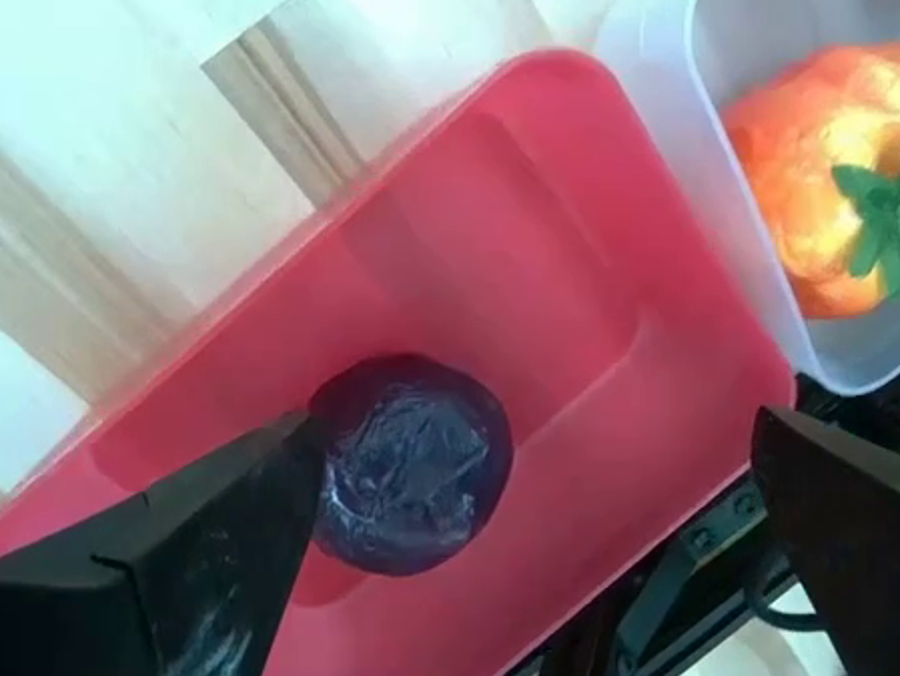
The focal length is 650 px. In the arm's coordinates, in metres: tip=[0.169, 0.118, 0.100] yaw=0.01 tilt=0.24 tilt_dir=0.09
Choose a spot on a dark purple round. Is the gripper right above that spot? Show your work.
Dark purple round: pixel (413, 466)
Spot straight below the gripper: (431, 274)
Offset right in the picture: about -0.014 m
Offset up in the picture: about -0.036 m
Picture right, in the arm's axes = (cos(yaw), sin(yaw)) = (cos(0.01), sin(0.01)) = (1.000, 0.010)
Picture up, in the arm's axes = (-sin(yaw), cos(yaw)) = (-0.010, 1.000)
Move = offset right * picture right + offset up * picture up = -0.014 * (1.000, 0.010) + (-0.036) * (-0.010, 1.000) = (-0.014, -0.036) m
Goal = tip + move = (0.169, 0.118) + (-0.014, -0.036) = (0.155, 0.082) m
Distance to move = sqrt((-0.014)^2 + (-0.036)^2) = 0.039 m
Lined up (within 0.02 m)? 0.039 >= 0.02, so no
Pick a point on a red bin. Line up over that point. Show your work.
Red bin: pixel (492, 225)
Spot straight below the gripper: (431, 274)
Offset right in the picture: about 0.019 m
Offset up in the picture: about 0.015 m
Picture right, in the arm's axes = (cos(yaw), sin(yaw)) = (cos(0.01), sin(0.01)) = (1.000, 0.010)
Picture up, in the arm's axes = (-sin(yaw), cos(yaw)) = (-0.010, 1.000)
Move = offset right * picture right + offset up * picture up = 0.019 * (1.000, 0.010) + 0.015 * (-0.010, 1.000) = (0.019, 0.015) m
Goal = tip + move = (0.169, 0.118) + (0.019, 0.015) = (0.188, 0.133) m
Distance to move = sqrt(0.019^2 + 0.015^2) = 0.024 m
Already lined up (within 0.02 m)? 0.024 >= 0.02, so no
